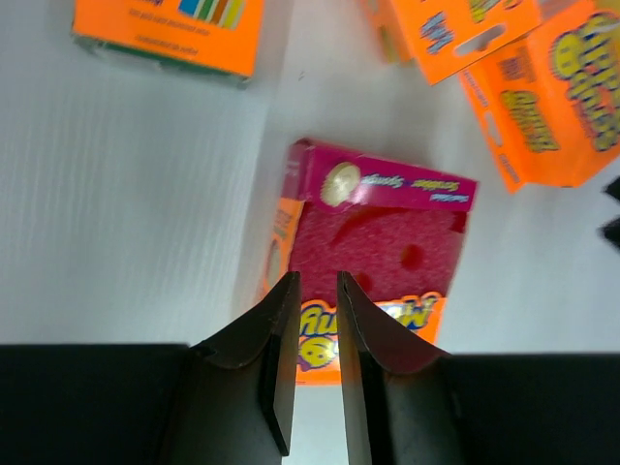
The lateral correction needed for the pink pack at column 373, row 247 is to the right.
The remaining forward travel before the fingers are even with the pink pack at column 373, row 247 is 1.7 inches.
